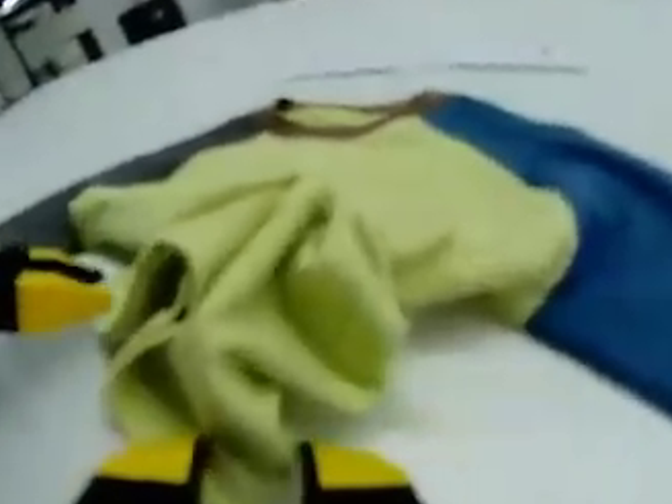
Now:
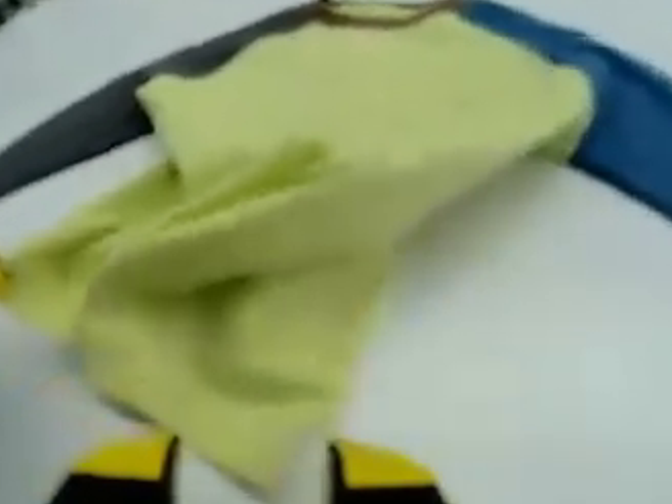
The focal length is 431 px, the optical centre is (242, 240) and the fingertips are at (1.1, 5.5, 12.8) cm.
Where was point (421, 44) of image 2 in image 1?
[378, 153]
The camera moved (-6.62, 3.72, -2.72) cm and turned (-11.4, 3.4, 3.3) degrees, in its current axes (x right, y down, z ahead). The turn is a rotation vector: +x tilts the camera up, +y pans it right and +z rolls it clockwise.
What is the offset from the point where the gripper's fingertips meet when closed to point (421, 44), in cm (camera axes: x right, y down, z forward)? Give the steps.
Match in image 1: (378, 153)
Lens distortion: too large to triangulate
Depth by eye ~ 25.4 cm
Right of the camera ~ 12.1 cm
Down from the camera ~ -13.4 cm
Offset = (right, down, depth) - fingertips = (12.1, -13.4, 25.4) - (1.1, 5.5, 12.8) = (11.0, -18.9, 12.6) cm
Would closing now pinch that exact spot? no
